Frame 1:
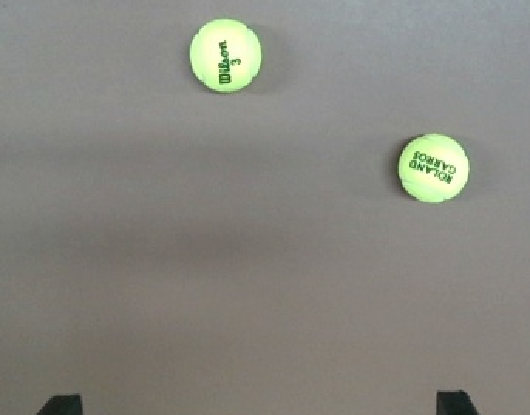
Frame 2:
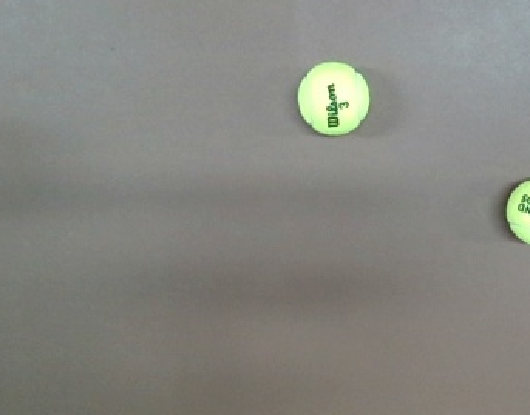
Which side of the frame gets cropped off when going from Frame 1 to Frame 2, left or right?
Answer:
right
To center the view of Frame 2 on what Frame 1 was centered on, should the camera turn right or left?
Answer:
right
